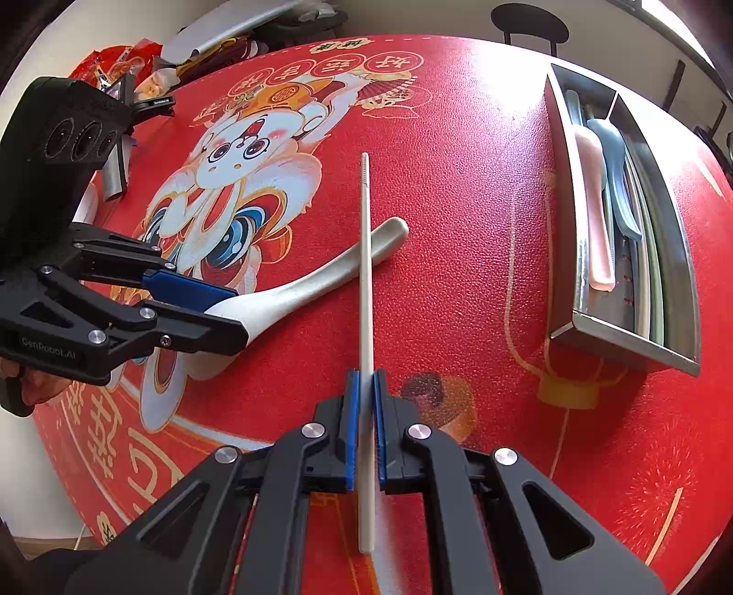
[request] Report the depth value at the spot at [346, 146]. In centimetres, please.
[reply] approx. 19.4 centimetres
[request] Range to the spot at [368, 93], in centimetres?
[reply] approx. 22.0 centimetres
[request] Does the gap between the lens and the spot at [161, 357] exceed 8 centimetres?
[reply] yep
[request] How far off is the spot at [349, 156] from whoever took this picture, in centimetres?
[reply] approx. 18.8 centimetres
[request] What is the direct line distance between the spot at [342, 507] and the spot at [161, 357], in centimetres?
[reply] approx. 15.7 centimetres
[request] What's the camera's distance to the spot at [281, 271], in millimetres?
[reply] approx. 164 millimetres
